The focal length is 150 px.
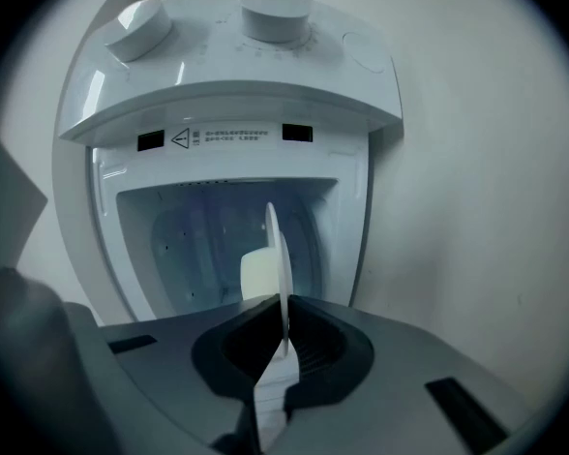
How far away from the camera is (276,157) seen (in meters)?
0.09

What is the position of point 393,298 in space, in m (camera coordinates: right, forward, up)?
(0.105, 0.114, -0.071)

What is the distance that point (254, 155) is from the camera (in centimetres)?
8.9

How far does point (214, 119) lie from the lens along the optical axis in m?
0.07

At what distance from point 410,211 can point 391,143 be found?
0.06m

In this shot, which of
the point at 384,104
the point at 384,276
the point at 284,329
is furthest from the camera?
the point at 384,276

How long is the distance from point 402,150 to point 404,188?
0.03 m

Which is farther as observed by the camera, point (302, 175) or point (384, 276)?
point (384, 276)

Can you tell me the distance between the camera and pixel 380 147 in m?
0.11

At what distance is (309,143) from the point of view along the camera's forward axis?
93mm

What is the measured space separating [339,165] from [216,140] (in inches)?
3.56

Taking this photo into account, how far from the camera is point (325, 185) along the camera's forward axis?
13.0 centimetres

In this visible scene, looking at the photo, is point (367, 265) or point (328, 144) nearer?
point (328, 144)

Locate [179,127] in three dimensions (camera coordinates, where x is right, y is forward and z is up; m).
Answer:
(-0.066, 0.069, 0.061)

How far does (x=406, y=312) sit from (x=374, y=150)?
15.9 cm

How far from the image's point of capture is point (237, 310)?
3.18 inches

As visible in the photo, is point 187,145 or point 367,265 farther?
point 367,265

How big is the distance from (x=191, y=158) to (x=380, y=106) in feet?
0.42

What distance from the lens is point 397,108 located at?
69mm

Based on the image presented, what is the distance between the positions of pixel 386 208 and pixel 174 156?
0.577 ft

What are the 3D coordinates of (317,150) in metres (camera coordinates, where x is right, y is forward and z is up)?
(0.024, 0.097, 0.056)

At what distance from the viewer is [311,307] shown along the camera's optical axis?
8.9 centimetres

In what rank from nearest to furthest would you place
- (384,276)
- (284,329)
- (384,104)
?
(384,104), (284,329), (384,276)
